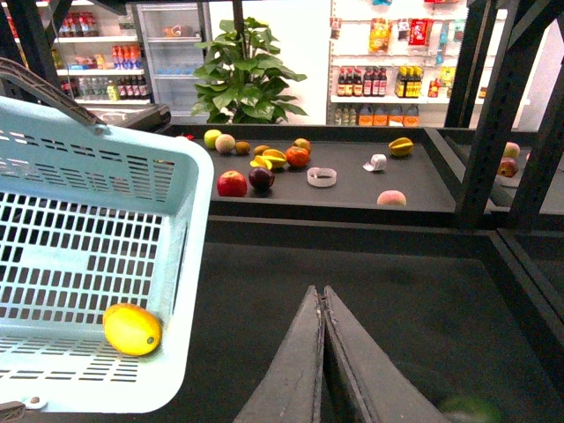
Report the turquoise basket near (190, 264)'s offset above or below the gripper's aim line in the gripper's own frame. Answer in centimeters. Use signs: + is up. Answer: -16.2
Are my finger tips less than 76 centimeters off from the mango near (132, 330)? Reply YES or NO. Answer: YES
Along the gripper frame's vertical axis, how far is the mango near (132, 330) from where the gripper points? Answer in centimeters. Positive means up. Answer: -26.8
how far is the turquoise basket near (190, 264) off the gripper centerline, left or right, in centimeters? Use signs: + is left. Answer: +10.6
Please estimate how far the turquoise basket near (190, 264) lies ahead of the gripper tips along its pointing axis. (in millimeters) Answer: 221
